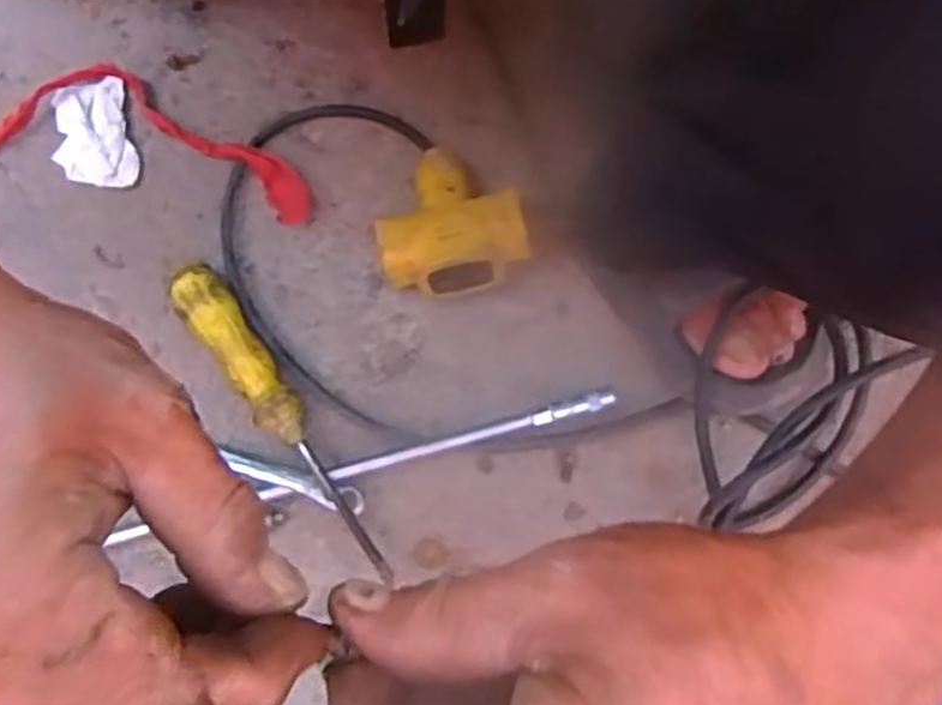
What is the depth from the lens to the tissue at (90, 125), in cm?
54.2
